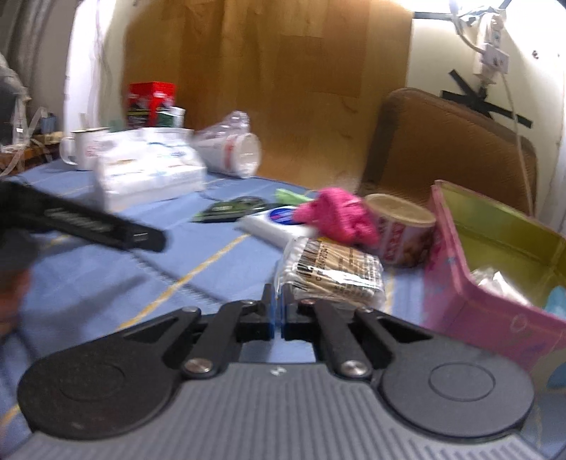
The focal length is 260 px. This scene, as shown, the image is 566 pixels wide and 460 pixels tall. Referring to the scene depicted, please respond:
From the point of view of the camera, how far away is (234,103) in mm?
537

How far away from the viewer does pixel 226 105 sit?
0.545m

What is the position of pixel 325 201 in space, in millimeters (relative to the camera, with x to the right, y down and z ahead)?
(50, -29, 270)

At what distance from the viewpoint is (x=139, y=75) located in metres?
0.565

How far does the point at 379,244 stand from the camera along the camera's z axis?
9.96 inches

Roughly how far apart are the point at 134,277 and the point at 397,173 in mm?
440

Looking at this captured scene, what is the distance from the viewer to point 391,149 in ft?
1.425

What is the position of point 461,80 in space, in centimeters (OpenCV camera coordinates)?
(35.4, -28.4, 35.6)

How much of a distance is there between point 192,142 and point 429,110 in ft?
1.547

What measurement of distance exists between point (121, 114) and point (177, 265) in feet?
2.250

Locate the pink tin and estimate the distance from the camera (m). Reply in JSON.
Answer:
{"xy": [471, 283], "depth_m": 0.118}

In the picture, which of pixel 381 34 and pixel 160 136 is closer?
pixel 160 136

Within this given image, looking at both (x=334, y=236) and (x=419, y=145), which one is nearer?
(x=334, y=236)

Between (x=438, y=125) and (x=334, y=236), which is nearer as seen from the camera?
(x=334, y=236)

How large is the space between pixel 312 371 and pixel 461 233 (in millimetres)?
415

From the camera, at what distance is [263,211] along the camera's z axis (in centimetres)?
31.5

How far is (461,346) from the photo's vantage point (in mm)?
55

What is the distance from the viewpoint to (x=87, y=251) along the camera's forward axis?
20.6 cm
